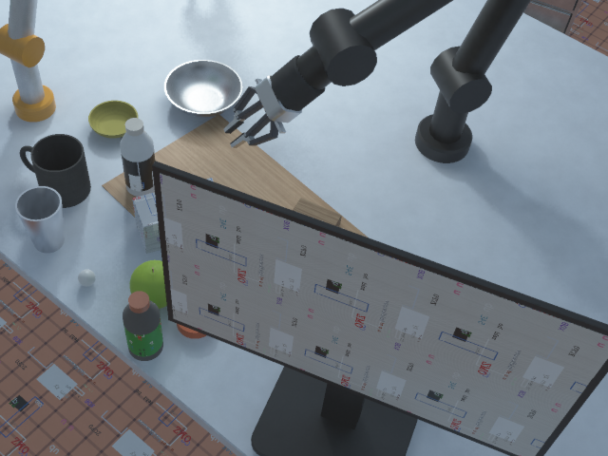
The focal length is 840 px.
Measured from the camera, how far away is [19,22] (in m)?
1.442

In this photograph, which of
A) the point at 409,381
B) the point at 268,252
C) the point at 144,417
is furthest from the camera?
the point at 144,417

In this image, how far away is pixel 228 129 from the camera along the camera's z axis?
143.1 cm

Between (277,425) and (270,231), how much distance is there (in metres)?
0.422

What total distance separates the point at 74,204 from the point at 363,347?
0.670m

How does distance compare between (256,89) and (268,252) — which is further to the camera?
(256,89)

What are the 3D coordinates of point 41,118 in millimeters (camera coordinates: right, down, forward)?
(-496, -207, 1585)

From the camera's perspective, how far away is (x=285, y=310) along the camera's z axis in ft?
3.451

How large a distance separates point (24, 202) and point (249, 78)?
0.552 m

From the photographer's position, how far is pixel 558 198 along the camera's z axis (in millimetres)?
1573

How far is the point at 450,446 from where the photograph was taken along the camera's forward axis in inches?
49.44

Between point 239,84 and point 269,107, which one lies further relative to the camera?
point 239,84

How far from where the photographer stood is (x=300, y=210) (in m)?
1.475

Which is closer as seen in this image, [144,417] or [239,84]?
[239,84]

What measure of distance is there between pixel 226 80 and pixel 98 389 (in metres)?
0.988

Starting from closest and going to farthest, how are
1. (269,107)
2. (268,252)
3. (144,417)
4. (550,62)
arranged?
(268,252) < (269,107) < (550,62) < (144,417)

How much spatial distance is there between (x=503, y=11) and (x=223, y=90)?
578 millimetres

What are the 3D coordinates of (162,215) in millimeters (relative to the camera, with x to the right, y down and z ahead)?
(-168, -15, 999)

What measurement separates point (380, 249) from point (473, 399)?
0.900ft

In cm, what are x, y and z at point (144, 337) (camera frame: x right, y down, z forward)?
(-23.7, 16.3, 124.9)

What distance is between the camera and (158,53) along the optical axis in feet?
5.688

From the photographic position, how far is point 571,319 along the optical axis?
0.853 meters

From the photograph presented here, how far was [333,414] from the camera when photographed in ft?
4.064
